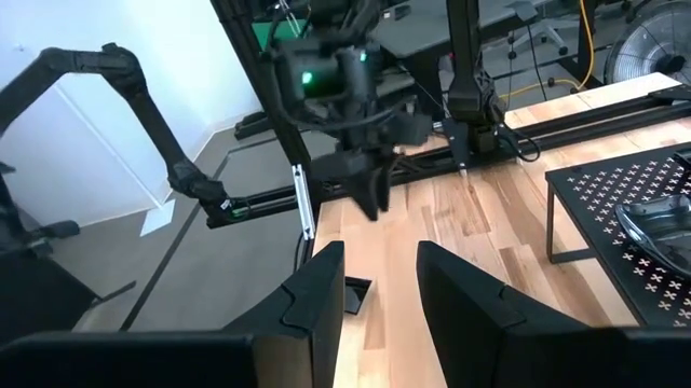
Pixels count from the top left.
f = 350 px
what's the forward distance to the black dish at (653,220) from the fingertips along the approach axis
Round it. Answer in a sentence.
The forward offset of the black dish at (653,220) from the gripper's fingertips along the approach axis is 17 cm.
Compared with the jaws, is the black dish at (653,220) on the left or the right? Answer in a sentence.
Relative to the gripper, the black dish at (653,220) is on the right.
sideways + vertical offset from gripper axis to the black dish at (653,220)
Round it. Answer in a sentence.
Aligning the claw with the black dish at (653,220) in the gripper's frame takes 25 cm right and 7 cm down.
